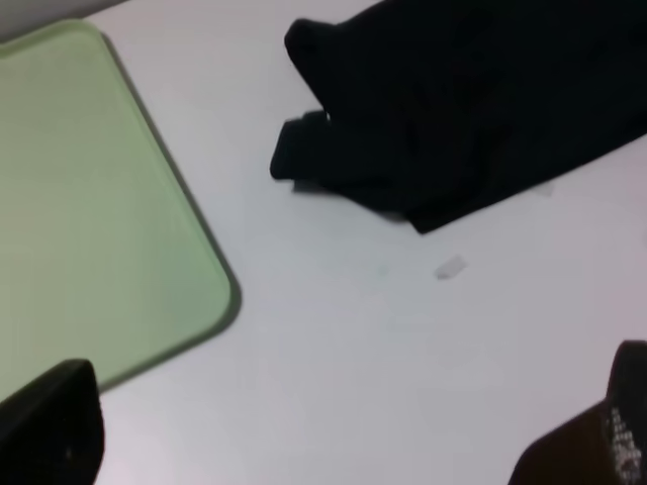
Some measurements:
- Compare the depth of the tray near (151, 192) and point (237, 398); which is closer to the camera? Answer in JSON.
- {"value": "point (237, 398)"}
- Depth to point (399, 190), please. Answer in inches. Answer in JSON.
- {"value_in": 19.5}
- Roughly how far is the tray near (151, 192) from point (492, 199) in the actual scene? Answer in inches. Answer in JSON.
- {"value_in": 11.4}
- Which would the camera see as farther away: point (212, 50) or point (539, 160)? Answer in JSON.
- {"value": "point (212, 50)"}
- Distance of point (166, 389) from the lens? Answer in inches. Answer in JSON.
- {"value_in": 17.9}
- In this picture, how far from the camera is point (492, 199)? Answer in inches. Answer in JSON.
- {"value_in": 20.1}
